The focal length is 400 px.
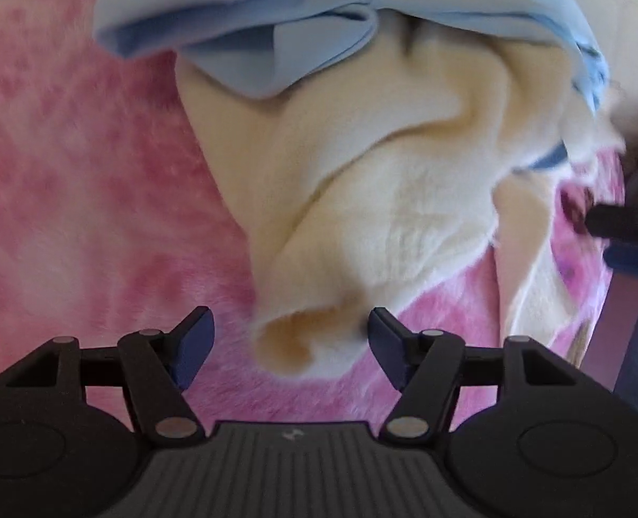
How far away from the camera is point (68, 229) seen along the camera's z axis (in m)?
0.14

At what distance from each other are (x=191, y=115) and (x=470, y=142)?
0.412 feet

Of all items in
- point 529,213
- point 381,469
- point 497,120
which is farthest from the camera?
point 529,213

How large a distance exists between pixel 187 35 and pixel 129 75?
5.3cm

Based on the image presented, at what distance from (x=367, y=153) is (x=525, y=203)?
0.14 meters

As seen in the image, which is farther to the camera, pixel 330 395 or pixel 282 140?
pixel 330 395

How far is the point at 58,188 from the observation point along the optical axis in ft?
0.48

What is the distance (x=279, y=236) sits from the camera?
0.484 ft

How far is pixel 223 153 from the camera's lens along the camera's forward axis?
164mm

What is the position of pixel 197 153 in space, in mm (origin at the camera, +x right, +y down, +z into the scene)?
(-57, -49, 175)

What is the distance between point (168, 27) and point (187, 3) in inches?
0.62

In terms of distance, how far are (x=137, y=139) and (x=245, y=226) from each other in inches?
2.64

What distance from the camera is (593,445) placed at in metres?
0.05

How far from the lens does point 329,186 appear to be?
143 mm

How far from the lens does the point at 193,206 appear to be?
0.17 metres

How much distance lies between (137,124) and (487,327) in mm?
224

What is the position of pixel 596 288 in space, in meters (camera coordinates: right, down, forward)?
(0.241, 0.032, 0.280)

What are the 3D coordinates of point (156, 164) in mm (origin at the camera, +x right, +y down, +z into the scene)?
(-74, -42, 166)

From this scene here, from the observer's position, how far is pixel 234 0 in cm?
12.0

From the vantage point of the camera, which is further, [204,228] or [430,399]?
[204,228]

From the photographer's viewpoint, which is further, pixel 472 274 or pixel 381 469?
pixel 472 274

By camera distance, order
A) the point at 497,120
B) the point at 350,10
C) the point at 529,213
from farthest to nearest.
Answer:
the point at 529,213
the point at 497,120
the point at 350,10

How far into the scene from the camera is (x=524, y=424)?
61 millimetres
